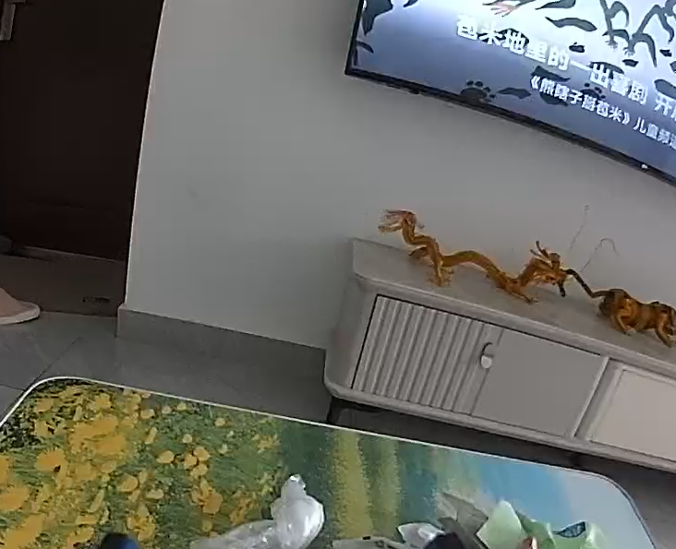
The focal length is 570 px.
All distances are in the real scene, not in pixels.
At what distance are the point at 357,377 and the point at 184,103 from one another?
2.674ft

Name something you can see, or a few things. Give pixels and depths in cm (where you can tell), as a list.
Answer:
- clear plastic bag (263, 534)
- white TV cabinet (586, 382): 124.6 cm

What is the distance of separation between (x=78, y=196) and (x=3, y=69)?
664mm

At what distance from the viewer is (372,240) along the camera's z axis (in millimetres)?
1441

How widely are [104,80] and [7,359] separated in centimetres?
113.1

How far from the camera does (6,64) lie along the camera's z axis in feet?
6.280

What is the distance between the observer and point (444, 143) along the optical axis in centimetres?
136.8

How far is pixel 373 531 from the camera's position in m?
0.379

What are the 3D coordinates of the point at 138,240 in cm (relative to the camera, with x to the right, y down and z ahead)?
(-54.3, -10.7, 149.6)

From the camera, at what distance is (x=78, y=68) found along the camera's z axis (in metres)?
1.909

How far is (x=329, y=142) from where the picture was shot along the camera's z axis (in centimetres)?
138.5

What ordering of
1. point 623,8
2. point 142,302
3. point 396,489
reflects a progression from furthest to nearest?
1. point 142,302
2. point 623,8
3. point 396,489

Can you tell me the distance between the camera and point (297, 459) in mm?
442

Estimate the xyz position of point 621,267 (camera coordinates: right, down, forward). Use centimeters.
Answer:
(79.1, -5.3, 145.0)

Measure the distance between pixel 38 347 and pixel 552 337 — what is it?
1319 mm

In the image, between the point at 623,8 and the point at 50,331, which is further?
the point at 50,331

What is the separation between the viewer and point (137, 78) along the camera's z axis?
74.86 inches

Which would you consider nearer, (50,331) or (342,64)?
(342,64)
